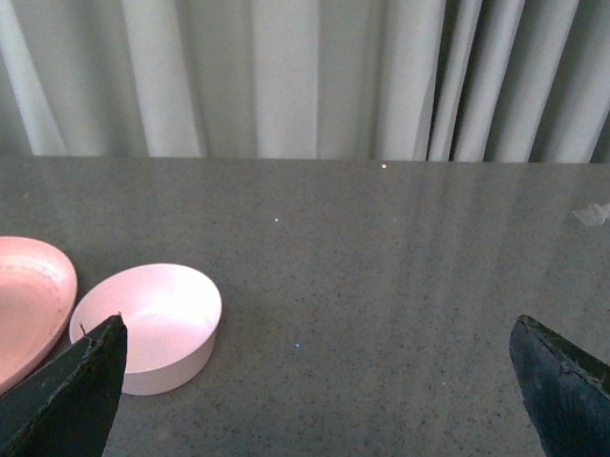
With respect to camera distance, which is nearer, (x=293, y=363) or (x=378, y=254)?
(x=293, y=363)

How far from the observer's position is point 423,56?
0.604 m

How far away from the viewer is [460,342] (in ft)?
1.372

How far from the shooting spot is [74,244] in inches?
20.60

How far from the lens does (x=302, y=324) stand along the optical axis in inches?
16.86

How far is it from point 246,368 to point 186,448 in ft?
0.262

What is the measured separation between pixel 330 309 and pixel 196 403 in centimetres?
15.3

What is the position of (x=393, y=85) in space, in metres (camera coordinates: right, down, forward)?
(0.122, -0.197, 0.645)

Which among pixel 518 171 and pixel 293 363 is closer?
pixel 293 363

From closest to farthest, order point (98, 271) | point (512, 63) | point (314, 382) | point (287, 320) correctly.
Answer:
point (314, 382)
point (287, 320)
point (98, 271)
point (512, 63)

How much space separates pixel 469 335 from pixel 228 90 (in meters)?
0.474

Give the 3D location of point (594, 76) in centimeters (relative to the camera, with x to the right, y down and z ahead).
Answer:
(38.6, -20.4, 63.5)

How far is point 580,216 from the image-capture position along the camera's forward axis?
605mm

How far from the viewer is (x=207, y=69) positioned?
2.191 ft

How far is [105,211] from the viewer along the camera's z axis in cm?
58.3

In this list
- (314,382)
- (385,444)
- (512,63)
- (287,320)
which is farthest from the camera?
(512,63)

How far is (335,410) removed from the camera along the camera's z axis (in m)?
0.355

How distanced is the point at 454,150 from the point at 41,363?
0.601m

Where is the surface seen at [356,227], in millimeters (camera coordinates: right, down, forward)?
(62, -1, 568)

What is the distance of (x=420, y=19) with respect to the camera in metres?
0.580

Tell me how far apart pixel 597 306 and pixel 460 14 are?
0.372 meters

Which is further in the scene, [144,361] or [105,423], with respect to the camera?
[144,361]

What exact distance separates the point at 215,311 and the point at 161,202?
26.7 cm
